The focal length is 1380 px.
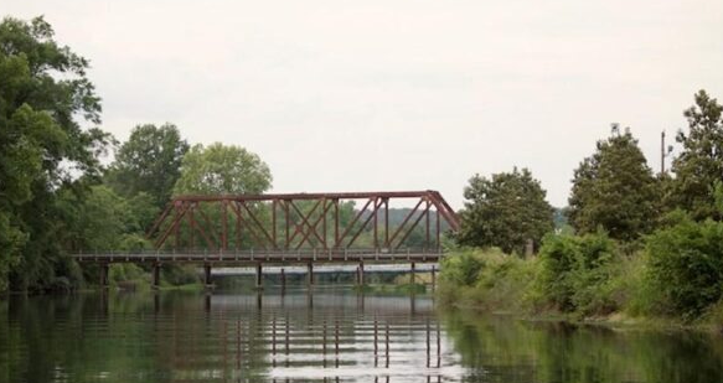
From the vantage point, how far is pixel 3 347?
3411 centimetres

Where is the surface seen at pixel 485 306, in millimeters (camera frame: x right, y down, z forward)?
(5857, 5447, 65042)

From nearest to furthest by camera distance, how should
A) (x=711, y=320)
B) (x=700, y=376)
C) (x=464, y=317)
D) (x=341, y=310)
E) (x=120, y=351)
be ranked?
(x=700, y=376), (x=120, y=351), (x=711, y=320), (x=464, y=317), (x=341, y=310)

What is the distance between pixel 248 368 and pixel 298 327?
19859 millimetres

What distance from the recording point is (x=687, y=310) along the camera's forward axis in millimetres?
42722

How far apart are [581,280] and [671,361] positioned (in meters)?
21.5

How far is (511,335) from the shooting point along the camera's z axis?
133 feet

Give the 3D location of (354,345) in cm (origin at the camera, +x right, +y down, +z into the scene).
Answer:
(-20, 408, 3656)

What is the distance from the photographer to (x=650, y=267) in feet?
142

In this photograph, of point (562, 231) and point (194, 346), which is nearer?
point (194, 346)

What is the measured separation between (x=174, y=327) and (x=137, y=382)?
22.2 metres

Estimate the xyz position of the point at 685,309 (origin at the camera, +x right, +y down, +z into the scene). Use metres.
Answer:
(10.09, 3.67, 42.91)

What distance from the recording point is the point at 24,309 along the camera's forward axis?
219 ft

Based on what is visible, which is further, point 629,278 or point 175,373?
point 629,278

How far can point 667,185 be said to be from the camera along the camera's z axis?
53.3 metres

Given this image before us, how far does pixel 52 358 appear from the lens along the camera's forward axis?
99.6 ft

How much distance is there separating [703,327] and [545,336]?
5.10m

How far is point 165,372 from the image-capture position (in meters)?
26.8

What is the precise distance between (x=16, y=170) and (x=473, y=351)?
43.4 meters

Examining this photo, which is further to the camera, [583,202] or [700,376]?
[583,202]

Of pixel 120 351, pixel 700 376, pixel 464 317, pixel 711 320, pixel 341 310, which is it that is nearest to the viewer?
pixel 700 376

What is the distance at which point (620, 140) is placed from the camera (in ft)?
209

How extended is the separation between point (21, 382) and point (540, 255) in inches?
1281
